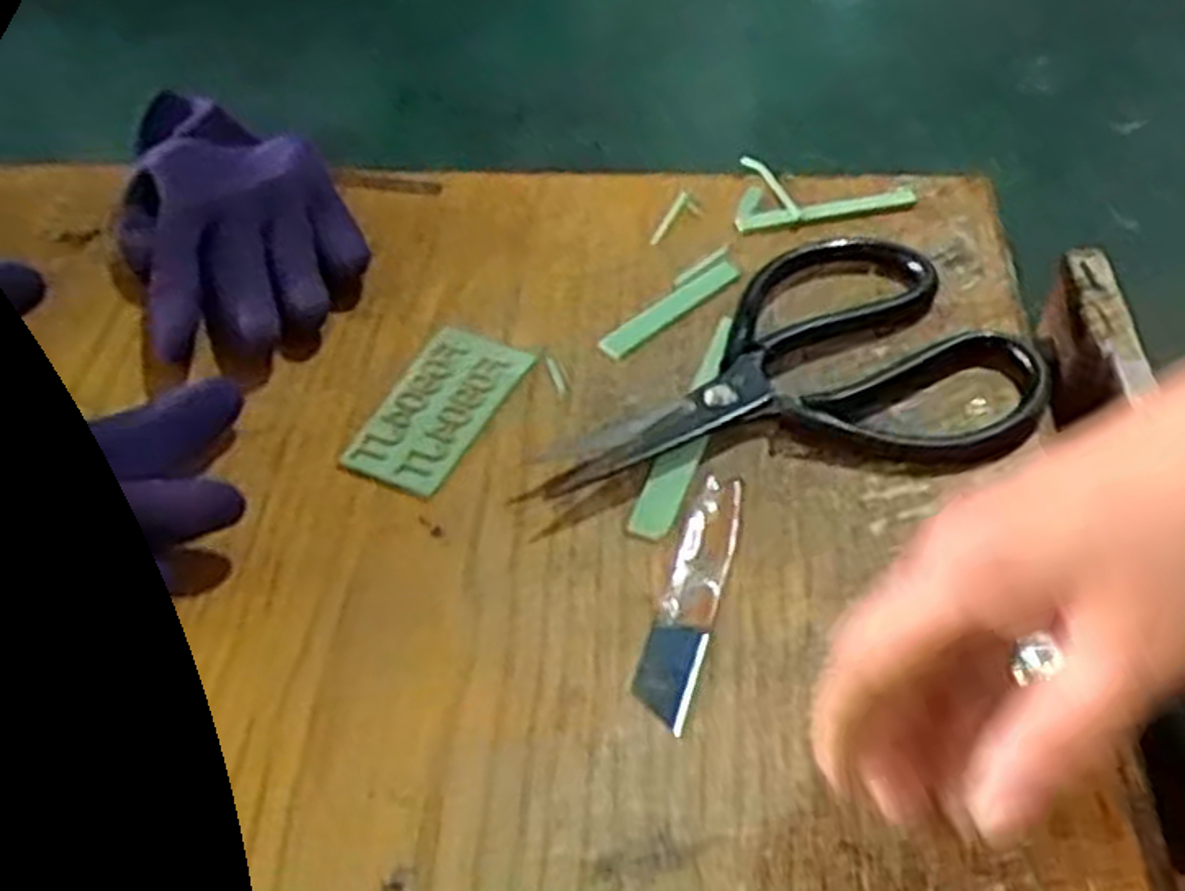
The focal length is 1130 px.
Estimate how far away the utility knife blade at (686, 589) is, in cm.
36.2
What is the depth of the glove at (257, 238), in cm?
49.3
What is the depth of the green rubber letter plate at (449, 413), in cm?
42.3
